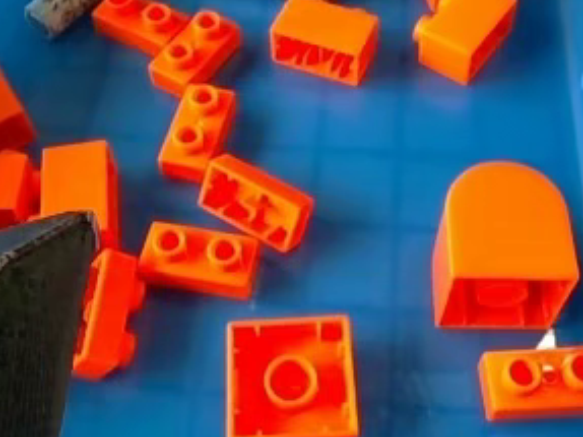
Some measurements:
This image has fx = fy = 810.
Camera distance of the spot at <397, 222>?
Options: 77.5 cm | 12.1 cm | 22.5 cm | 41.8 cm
22.5 cm
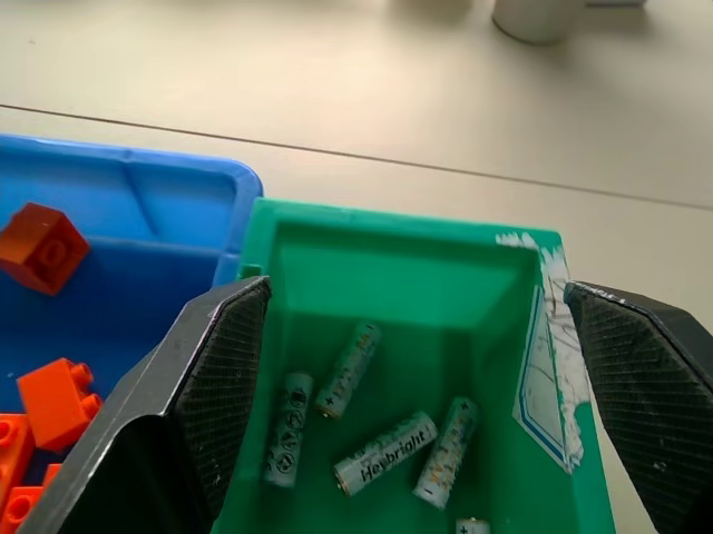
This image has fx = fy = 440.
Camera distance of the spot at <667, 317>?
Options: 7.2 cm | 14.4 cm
7.2 cm
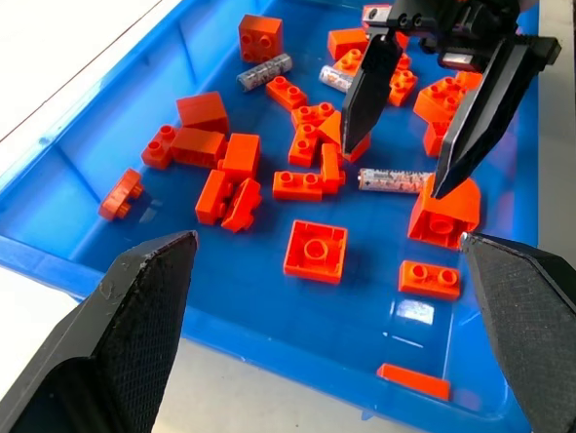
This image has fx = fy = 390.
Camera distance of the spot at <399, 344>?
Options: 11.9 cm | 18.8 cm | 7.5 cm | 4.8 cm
18.8 cm
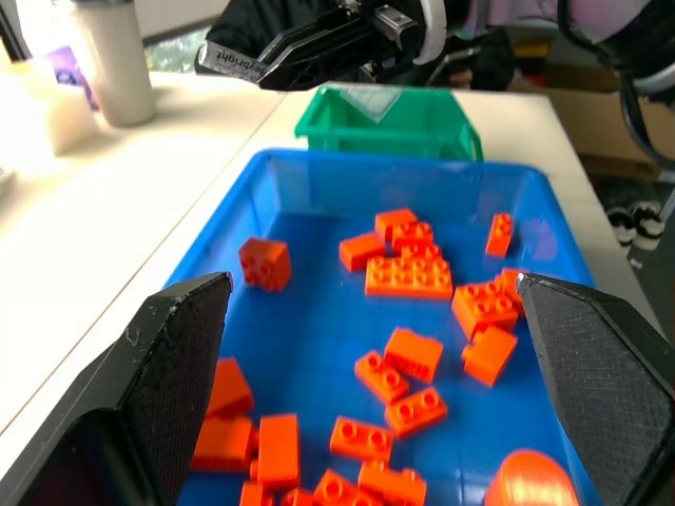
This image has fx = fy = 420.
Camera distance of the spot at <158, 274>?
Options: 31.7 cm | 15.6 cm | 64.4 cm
31.7 cm
